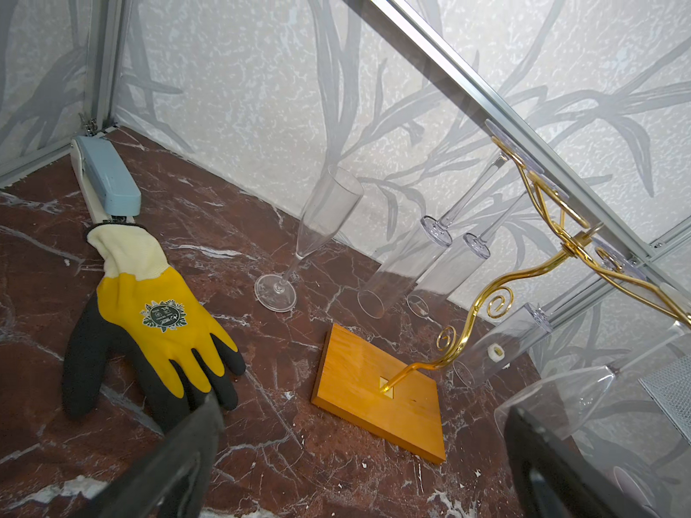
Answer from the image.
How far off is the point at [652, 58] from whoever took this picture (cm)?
about 49.2 cm
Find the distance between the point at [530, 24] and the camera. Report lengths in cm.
about 46.8 cm
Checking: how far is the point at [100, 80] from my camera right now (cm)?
about 48.5 cm
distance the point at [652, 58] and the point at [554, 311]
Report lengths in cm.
about 63.8 cm
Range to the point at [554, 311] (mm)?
about 880 mm
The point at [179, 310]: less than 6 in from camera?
no
